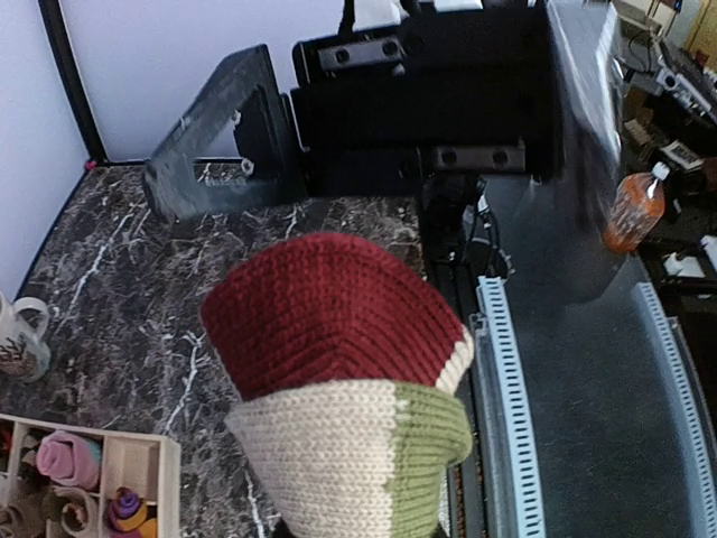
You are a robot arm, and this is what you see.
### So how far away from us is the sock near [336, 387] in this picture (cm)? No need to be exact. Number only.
6

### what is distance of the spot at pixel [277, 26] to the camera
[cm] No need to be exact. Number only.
59

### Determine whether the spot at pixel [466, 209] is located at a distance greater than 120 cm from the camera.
No

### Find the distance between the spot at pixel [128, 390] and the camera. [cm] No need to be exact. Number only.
45

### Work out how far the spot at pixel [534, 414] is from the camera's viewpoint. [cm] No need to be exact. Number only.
46

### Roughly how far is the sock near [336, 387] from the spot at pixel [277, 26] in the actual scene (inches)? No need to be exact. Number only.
28

